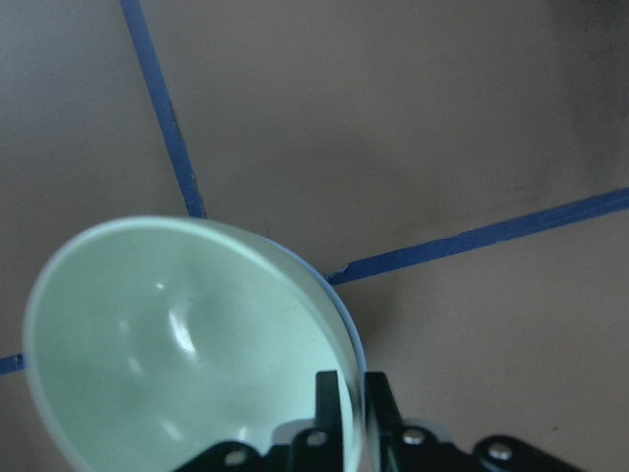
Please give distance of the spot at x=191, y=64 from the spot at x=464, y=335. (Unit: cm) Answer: About 19.9 centimetres
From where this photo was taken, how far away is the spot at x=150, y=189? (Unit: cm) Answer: About 24.9 centimetres
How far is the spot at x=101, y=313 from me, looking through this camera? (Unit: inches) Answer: About 6.7 inches
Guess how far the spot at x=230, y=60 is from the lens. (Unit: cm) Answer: About 23.3 centimetres
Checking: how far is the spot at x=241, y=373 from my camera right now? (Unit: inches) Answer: About 7.5 inches
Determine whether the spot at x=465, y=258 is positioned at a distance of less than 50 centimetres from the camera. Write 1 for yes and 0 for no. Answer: 1
